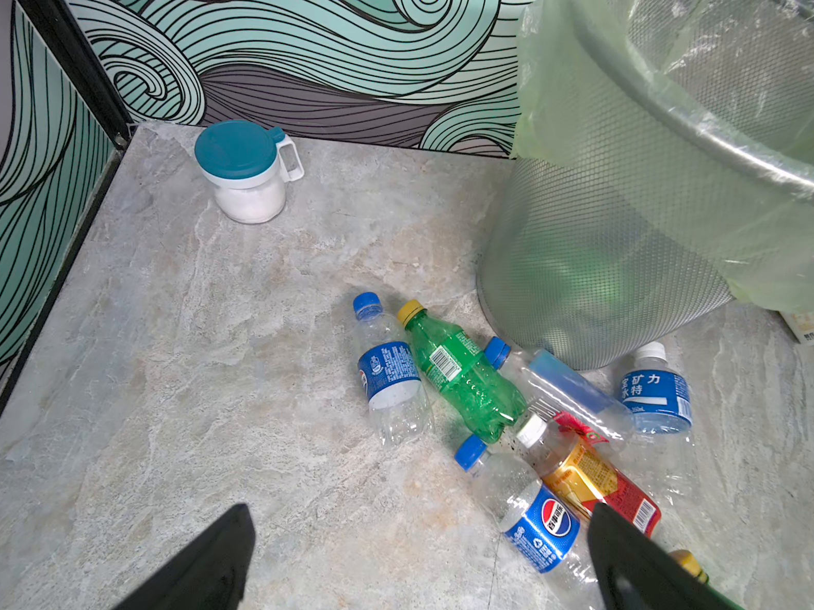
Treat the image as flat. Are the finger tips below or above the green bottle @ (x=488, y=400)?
In the image, the finger tips are below the green bottle @ (x=488, y=400).
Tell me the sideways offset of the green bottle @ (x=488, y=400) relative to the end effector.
From here, 68 millimetres right.
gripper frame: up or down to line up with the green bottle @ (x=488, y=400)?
Move the gripper down.
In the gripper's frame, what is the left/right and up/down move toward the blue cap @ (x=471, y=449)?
Move 50 millimetres right and 161 millimetres down.
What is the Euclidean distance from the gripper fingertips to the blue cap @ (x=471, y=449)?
Looks like 245 millimetres.
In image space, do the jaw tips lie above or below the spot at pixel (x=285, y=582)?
The jaw tips appear above the spot at pixel (x=285, y=582) in the camera image.
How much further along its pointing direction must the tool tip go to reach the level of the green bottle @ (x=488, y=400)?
206 millimetres forward.
